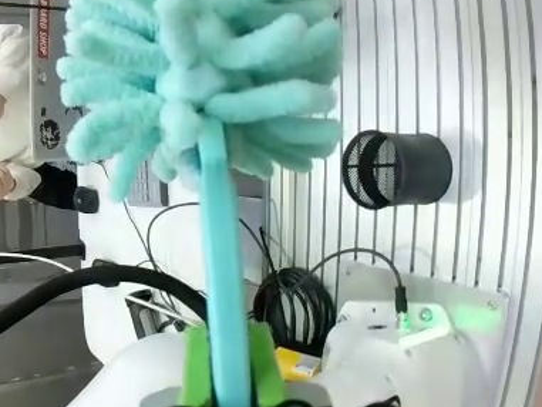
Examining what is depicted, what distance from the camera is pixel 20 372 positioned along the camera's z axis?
6.855 ft

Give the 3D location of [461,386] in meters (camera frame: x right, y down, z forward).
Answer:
(0.208, 0.191, 0.499)

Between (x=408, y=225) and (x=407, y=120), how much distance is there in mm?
124

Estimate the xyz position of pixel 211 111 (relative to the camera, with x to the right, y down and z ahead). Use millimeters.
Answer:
(-16, -26, 140)

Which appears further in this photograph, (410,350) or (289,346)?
(289,346)

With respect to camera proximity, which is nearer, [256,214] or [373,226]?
[373,226]

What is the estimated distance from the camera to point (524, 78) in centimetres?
47.5

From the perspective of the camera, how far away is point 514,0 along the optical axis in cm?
47.2

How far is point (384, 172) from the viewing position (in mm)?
534

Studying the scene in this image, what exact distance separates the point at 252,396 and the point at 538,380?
1.055 feet

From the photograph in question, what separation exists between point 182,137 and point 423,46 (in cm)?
50.3

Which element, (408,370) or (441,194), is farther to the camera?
(441,194)

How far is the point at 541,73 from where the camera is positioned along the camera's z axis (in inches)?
18.08

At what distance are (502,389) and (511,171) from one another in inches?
9.11

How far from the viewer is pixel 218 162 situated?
0.456 ft

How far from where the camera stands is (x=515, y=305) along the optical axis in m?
0.492

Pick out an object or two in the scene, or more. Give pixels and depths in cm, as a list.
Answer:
- flat teal handle [226,293]: 13.0 cm

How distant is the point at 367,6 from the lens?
0.618m
